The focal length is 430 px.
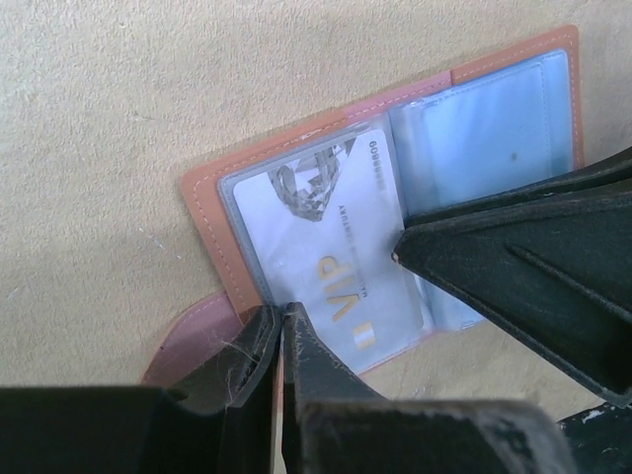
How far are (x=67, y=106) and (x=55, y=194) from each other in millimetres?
25

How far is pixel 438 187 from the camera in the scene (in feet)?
0.517

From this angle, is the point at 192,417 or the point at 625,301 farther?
the point at 625,301

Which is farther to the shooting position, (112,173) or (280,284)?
(280,284)

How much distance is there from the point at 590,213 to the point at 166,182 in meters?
0.125

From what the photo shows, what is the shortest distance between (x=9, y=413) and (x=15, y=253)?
0.110 m

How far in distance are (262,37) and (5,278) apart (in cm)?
10.4

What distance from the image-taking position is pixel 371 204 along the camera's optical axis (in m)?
0.151

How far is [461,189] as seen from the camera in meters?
0.161

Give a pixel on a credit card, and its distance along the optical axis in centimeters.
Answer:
(325, 247), 14.9 centimeters

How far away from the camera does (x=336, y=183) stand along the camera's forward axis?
0.145 meters

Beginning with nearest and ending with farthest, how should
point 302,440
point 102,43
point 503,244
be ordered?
point 302,440 < point 102,43 < point 503,244

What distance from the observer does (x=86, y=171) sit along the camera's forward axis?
12.0cm

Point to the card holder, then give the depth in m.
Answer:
(473, 138), 0.157 m

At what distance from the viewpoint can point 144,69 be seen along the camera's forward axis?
0.390 feet

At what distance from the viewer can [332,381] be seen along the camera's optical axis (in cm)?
7.9

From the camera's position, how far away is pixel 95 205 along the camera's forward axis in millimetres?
124

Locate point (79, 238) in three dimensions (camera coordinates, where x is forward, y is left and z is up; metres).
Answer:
(0.125, 0.071, 0.000)

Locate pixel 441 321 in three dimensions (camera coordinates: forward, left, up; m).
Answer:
(0.171, -0.050, -0.034)
